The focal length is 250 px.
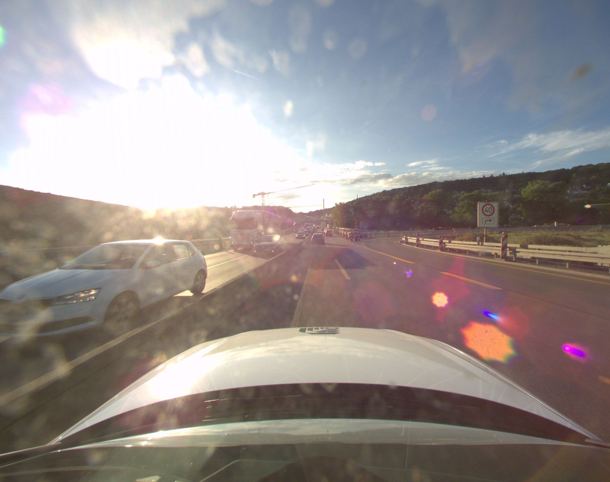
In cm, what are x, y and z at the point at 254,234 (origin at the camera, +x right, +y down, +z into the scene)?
(-487, -70, 2418)

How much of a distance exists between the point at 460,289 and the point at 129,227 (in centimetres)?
2800

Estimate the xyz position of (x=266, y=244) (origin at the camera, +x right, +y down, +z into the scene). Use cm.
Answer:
(-285, 23, 1870)

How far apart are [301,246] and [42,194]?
21.6m

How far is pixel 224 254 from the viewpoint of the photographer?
19.4 meters

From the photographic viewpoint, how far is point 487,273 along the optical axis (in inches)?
351

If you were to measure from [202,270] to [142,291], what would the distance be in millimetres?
2215

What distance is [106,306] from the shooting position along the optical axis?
4454 millimetres

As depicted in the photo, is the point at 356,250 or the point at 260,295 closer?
the point at 260,295

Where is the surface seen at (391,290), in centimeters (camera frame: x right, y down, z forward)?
(234, 131, 654)

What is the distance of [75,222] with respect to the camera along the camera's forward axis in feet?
63.5

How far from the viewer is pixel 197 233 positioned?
36591 mm

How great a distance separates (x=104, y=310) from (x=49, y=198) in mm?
23721

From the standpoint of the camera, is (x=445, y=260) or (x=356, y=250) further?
(x=356, y=250)

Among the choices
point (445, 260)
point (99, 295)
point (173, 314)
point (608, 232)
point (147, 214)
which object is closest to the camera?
point (173, 314)

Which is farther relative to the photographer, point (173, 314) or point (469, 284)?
point (469, 284)

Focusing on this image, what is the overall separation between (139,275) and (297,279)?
4645 millimetres

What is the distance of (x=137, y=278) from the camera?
4.72m

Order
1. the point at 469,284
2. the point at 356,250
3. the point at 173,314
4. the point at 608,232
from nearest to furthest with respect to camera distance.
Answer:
the point at 173,314 → the point at 469,284 → the point at 356,250 → the point at 608,232

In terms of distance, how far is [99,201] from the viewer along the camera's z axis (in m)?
26.1

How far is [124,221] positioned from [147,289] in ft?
83.8

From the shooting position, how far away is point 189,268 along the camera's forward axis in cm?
621

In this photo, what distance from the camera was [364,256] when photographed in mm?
16198
